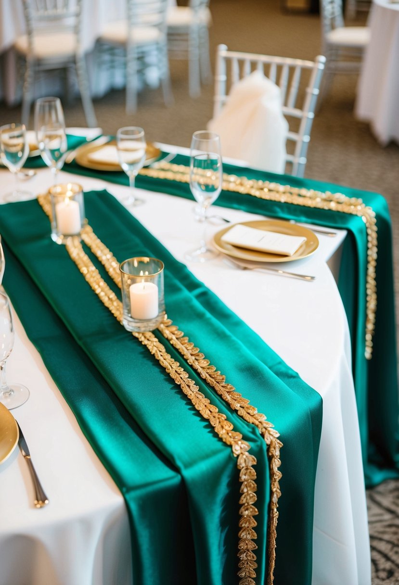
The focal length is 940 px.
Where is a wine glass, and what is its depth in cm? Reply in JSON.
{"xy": [205, 184], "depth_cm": 174.3}
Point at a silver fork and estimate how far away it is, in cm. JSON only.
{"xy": [266, 268], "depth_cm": 174.1}
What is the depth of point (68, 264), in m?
1.744
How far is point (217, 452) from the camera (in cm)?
132.9
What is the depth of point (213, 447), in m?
1.336
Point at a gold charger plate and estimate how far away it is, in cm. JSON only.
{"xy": [269, 227], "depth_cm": 187.3}
